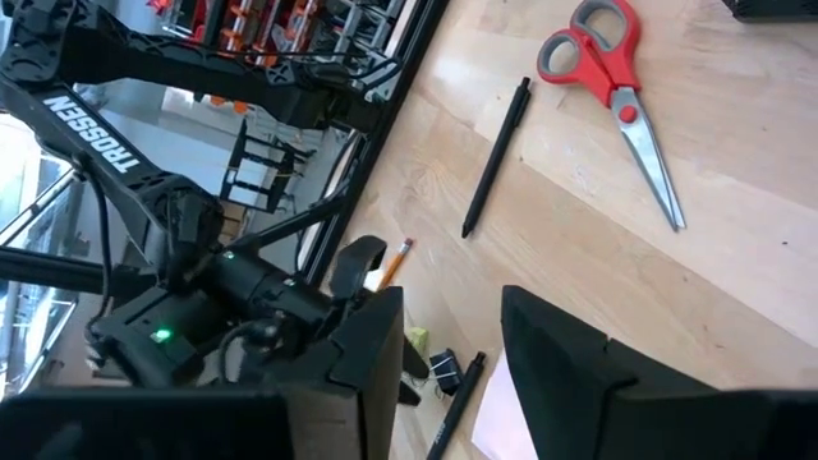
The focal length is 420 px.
Would the orange pencil at pixel (407, 242) have a smaller row number than the red-handled scissors at pixel (603, 72) in an image array where row 0 is the top?

No

Starting at the red-handled scissors at pixel (603, 72) in the picture, which direction, right or left, leads horizontally to the orange pencil at pixel (407, 242)?

Left

If I poke the left side of the orange pencil at pixel (407, 242), as seen in the image, does it move closer to the red-handled scissors at pixel (603, 72)?

Yes

